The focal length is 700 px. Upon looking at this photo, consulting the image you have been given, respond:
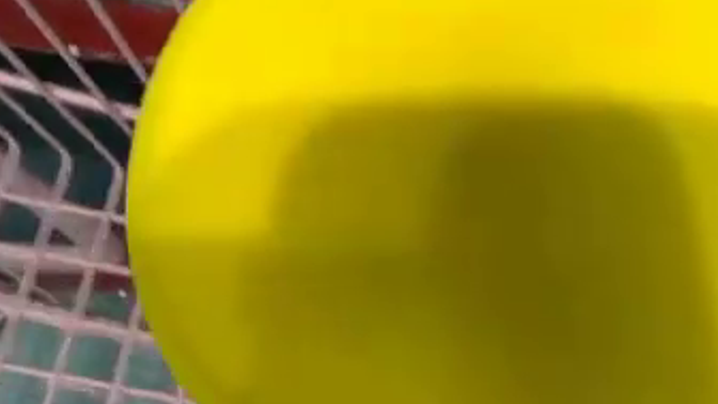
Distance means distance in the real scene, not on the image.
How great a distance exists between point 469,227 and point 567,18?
0.025m

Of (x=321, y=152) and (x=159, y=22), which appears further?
(x=159, y=22)

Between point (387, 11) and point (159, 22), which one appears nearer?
point (387, 11)

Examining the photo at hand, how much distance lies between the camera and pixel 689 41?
68 mm

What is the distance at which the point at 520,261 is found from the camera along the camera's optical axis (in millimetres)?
64

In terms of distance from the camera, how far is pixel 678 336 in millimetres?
60

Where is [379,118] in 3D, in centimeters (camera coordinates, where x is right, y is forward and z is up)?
(0.2, 7.1, 0.8)

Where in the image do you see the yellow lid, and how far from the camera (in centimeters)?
[524,182], 6.6 centimeters

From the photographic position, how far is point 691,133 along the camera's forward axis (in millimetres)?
65

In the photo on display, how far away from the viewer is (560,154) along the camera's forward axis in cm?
6.6

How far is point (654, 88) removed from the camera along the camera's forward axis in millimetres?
66

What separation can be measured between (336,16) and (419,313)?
3.3 centimetres

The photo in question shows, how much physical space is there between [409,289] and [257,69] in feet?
0.094

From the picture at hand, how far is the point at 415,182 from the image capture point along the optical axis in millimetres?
68

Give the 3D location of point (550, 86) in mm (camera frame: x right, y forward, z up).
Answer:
(19, 68, 11)

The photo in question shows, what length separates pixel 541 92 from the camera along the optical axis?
6.8 cm

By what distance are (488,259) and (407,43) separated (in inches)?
0.96

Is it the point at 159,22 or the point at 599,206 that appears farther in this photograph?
the point at 159,22
